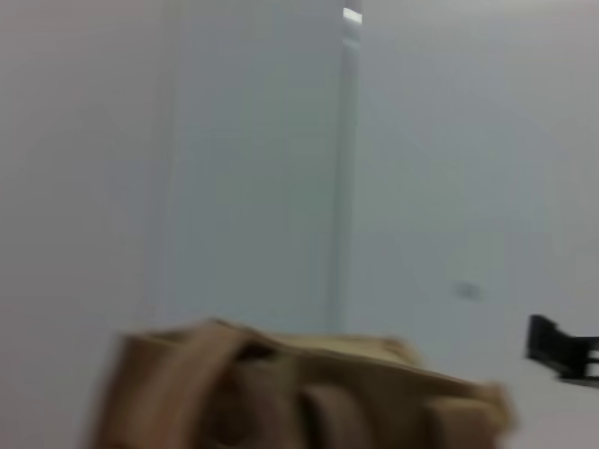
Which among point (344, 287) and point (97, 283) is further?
point (344, 287)

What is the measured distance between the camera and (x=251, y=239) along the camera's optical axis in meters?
0.925

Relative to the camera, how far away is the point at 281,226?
996 mm

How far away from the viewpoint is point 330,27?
1.131 meters

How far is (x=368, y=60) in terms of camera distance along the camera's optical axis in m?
1.097

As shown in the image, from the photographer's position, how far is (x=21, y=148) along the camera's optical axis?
58.6cm

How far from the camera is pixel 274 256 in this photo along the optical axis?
979 mm

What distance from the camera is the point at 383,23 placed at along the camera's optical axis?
1083 millimetres

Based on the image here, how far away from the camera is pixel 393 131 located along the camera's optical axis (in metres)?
1.067

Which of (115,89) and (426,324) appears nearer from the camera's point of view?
(115,89)

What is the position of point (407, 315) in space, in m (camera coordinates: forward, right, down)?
(1.047, 0.164, 0.139)

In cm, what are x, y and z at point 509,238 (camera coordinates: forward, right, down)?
(96.9, 29.3, 2.0)

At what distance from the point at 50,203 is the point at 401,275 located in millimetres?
590

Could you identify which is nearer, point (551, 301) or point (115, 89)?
point (115, 89)

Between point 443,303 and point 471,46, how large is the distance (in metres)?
0.378

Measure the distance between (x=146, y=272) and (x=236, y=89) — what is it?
0.286 meters

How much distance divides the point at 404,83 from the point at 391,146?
9.8cm

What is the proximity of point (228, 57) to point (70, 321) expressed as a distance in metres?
0.401

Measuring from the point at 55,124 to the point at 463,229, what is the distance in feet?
1.995

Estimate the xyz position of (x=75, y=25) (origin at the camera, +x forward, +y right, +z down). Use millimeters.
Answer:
(636, -209, -186)

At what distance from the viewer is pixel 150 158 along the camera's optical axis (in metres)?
0.736
